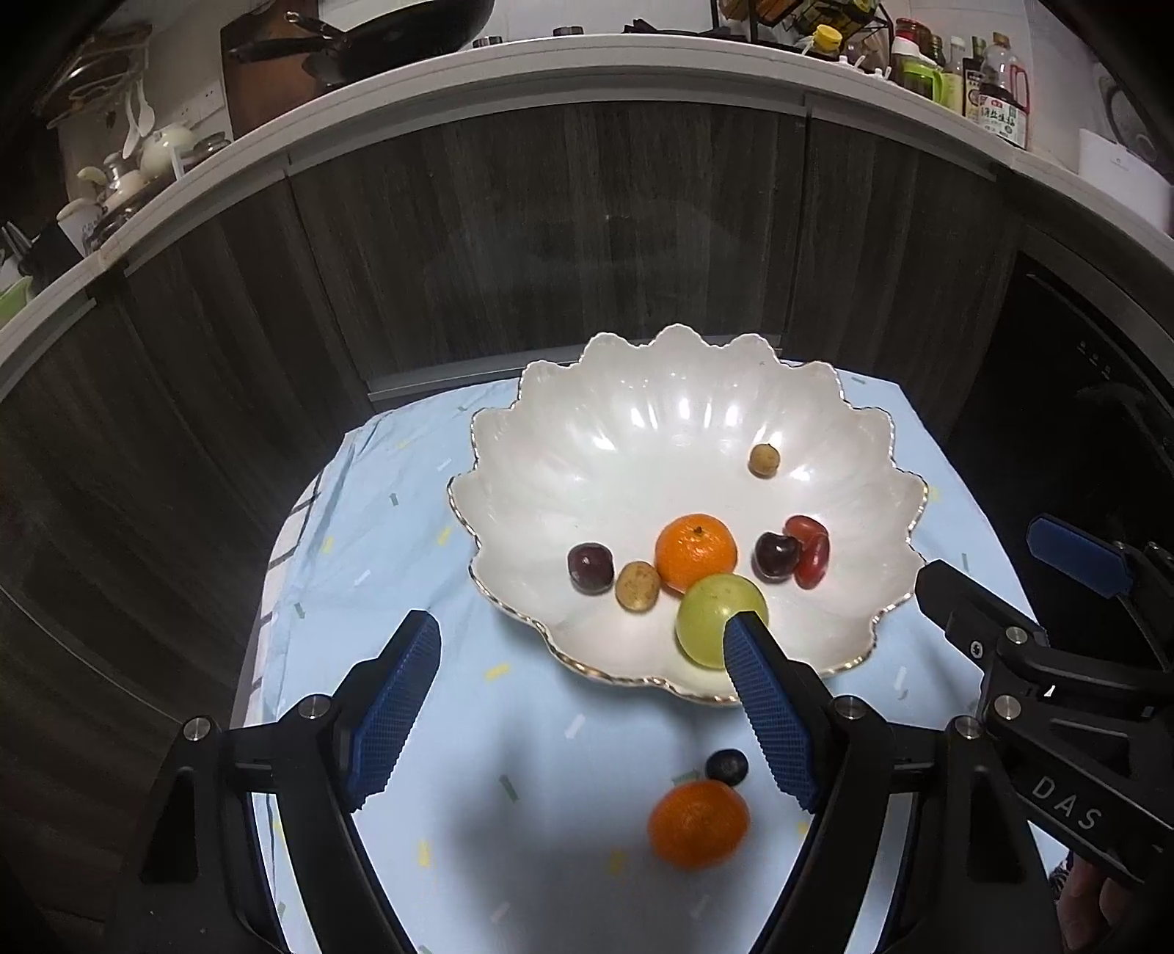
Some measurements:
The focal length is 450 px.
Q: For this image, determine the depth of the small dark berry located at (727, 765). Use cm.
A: Around 18.7cm
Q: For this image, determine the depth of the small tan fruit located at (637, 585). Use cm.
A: Around 24.3cm
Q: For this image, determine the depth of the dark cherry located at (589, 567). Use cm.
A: Around 25.2cm
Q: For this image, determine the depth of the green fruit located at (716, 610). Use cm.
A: Around 20.2cm
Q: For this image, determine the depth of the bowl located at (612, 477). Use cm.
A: Around 32.9cm
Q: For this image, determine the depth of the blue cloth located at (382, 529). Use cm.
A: Around 31.3cm
